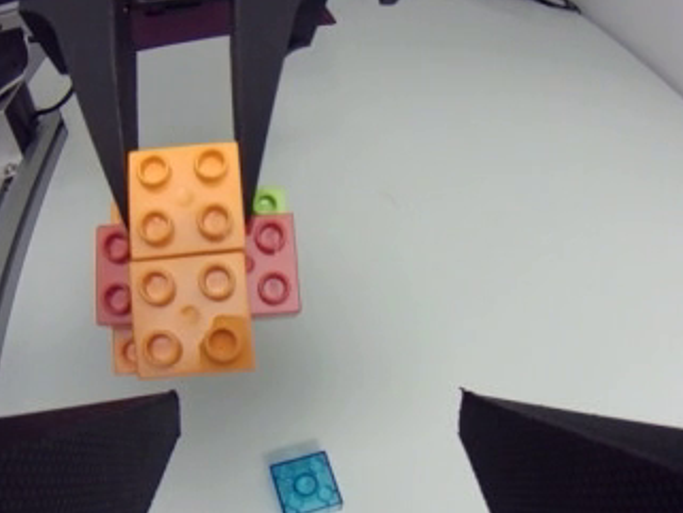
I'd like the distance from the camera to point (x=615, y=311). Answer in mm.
roughly 330 mm
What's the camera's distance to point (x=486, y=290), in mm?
roughly 339 mm
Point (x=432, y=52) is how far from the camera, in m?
roughly 0.603 m
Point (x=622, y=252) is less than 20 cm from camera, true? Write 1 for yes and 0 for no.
0
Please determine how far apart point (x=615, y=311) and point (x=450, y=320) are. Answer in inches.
roughly 5.4 in
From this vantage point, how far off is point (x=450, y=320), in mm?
roughly 322 mm
